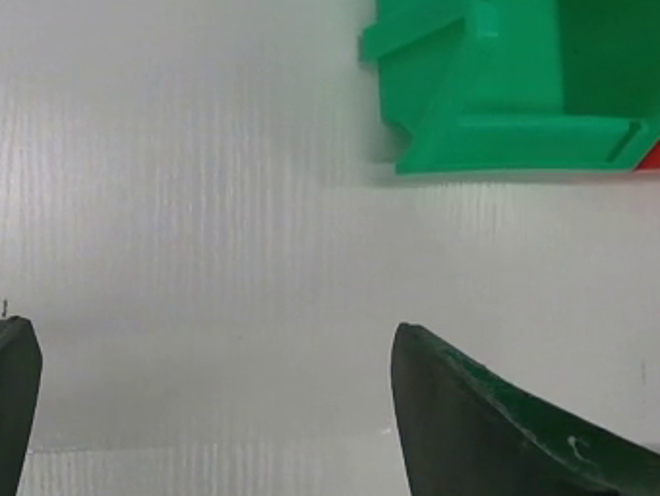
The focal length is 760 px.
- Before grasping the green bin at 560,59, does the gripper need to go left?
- no
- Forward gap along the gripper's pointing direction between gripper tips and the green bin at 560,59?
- 0.212 m
